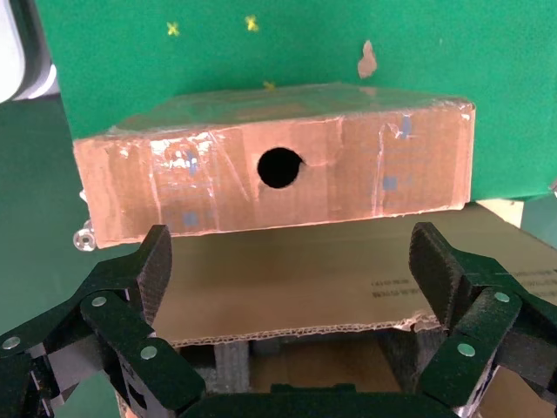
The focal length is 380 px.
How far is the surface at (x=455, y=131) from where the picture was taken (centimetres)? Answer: About 17.2 centimetres.
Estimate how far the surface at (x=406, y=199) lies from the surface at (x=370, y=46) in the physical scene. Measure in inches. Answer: About 9.3 inches.
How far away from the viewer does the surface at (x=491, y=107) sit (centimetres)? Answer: About 38.4 centimetres.
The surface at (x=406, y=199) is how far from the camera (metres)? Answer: About 0.180 metres.
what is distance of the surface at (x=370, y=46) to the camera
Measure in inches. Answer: About 14.2 inches.
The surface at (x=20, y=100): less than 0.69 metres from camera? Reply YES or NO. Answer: YES.
